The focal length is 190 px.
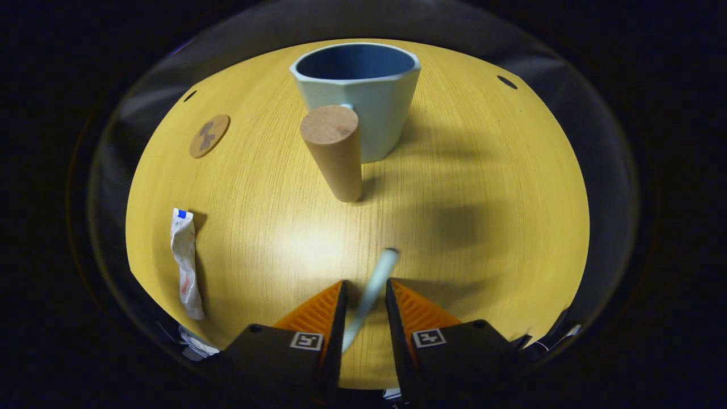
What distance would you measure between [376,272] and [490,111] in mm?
273

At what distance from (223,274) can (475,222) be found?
0.256m

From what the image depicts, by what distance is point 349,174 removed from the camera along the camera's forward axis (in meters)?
0.087

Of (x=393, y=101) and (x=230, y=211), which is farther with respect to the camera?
(x=230, y=211)

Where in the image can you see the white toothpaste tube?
[187, 263]

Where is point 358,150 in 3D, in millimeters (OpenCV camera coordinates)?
(-3, -29, 76)

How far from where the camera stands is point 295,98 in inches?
7.08

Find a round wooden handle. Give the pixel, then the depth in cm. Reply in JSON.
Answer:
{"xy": [333, 153], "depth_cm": 6.5}

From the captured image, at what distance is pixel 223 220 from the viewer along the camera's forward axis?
0.147 meters

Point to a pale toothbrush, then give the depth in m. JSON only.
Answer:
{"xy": [375, 287], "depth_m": 0.132}

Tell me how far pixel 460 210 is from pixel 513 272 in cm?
10.3

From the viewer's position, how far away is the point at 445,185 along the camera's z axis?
0.151m

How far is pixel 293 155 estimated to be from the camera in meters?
0.161

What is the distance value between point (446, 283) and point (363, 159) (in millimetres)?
139

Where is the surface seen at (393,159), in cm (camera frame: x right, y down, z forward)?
(2.6, -5.0, 15.7)

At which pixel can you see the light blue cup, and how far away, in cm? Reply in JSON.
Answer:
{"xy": [363, 102], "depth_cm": 7.9}

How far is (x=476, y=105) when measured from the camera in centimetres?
17.5

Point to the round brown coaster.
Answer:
(209, 134)

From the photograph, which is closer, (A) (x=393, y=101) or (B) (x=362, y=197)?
(A) (x=393, y=101)

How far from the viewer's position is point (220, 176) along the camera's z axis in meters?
0.157

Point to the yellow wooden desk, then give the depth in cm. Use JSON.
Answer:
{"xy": [483, 170], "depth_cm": 15.4}

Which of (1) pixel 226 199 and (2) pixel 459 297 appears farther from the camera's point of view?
(1) pixel 226 199

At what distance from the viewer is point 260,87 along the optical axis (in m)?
0.190
